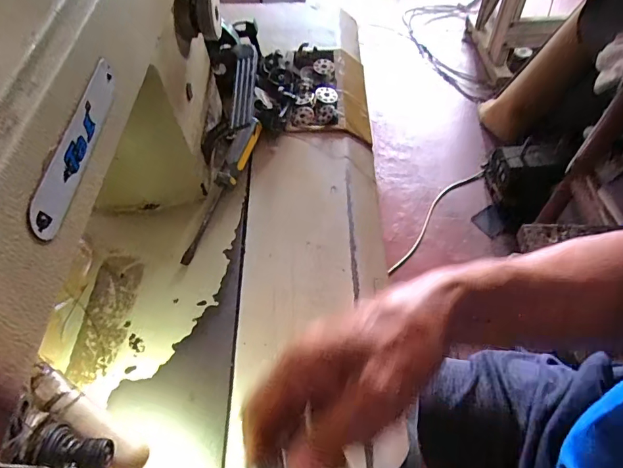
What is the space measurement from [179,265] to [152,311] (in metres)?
0.043

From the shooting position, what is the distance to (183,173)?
39.1 centimetres

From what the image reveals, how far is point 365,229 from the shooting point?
407mm

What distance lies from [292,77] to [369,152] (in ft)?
0.432

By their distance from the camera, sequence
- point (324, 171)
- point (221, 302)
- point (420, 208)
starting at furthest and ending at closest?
point (420, 208) → point (324, 171) → point (221, 302)

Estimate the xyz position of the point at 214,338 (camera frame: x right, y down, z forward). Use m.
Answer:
(-0.074, 0.080, 0.339)

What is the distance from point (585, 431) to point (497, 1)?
5.988 feet

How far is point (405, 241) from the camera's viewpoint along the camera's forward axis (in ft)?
4.434

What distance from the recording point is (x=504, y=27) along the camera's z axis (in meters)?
1.702

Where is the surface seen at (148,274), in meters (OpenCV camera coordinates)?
(-0.136, 0.034, 0.369)

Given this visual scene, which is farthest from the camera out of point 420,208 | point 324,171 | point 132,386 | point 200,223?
point 420,208

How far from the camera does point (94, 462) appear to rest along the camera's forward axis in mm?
177

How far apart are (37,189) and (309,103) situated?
0.353 metres

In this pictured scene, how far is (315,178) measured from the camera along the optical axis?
43.0 cm

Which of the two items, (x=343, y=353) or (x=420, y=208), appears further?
(x=420, y=208)

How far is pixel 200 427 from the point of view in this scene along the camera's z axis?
30.2 centimetres

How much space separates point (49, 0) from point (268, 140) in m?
0.266

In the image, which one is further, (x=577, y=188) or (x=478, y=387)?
(x=577, y=188)

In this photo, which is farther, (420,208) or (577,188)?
(420,208)

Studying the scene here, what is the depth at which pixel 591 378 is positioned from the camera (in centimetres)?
45.3

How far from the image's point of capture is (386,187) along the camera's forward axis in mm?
1478

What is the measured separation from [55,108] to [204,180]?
22.1cm

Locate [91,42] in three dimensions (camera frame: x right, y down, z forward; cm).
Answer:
(-11.0, -9.5, 22.0)
